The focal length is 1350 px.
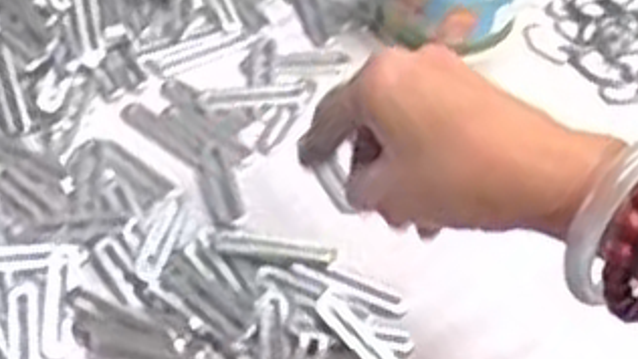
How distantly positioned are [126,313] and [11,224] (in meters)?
0.086

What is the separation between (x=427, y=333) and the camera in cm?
60.4

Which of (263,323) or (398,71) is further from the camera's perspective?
(263,323)

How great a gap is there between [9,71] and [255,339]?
0.221 m

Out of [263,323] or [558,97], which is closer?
[263,323]

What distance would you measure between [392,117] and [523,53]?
0.946 feet

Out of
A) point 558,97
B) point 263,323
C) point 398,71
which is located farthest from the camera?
point 558,97

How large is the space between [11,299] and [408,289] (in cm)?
17.9

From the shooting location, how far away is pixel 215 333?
1.934 feet

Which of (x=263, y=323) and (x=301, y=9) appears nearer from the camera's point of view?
(x=263, y=323)

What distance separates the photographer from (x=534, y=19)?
76.3cm

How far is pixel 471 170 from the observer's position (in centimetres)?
45.3

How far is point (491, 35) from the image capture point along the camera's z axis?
0.728 metres

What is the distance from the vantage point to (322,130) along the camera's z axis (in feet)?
1.749

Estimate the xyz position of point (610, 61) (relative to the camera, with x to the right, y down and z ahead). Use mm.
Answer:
(162, -65, 737)

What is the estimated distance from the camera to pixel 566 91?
2.393ft

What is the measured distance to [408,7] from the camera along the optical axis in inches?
28.32

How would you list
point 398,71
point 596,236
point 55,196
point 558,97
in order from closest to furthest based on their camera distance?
point 596,236, point 398,71, point 55,196, point 558,97

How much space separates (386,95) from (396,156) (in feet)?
0.073

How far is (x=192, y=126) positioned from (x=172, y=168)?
33 millimetres

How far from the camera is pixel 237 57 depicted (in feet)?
2.434

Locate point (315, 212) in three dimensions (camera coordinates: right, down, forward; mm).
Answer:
(-1, 16, 651)

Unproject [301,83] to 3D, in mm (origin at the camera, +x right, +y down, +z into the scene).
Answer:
(-9, -51, 718)
